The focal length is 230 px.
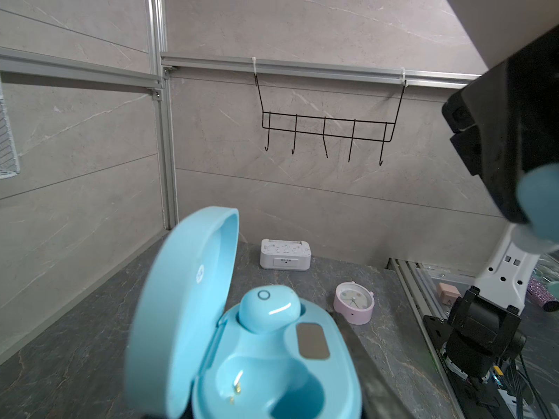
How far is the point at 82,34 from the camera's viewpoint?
0.447m

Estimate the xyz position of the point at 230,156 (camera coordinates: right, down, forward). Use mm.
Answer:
(-153, -156, 727)

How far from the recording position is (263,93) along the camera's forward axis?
643 mm

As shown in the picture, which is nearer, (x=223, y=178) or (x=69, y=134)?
(x=69, y=134)

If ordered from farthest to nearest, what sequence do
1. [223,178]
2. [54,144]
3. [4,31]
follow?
[223,178] > [54,144] > [4,31]

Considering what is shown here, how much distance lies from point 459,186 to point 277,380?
0.768 m

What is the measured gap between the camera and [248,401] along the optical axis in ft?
0.202

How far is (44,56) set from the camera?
372 millimetres

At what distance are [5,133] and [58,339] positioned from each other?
33.6 centimetres

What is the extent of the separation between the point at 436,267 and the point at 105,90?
39.06 inches

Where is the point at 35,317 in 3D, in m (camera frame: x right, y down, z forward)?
(-0.459, 0.189, 0.447)

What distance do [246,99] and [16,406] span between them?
0.690 metres

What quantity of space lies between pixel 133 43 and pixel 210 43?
0.187 metres

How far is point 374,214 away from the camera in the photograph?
71.2cm

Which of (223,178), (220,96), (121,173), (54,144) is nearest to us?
(54,144)

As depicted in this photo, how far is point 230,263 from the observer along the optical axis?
0.114m

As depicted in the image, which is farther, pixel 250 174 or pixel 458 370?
pixel 250 174

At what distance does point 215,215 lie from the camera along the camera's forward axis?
0.078 m

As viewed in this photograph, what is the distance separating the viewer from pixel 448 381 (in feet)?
1.371

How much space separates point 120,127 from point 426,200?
836 millimetres

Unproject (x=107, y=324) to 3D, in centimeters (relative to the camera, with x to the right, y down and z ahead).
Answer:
(-32.7, 20.3, 45.2)

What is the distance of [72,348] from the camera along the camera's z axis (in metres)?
0.407

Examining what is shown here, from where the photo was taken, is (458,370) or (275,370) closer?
(275,370)
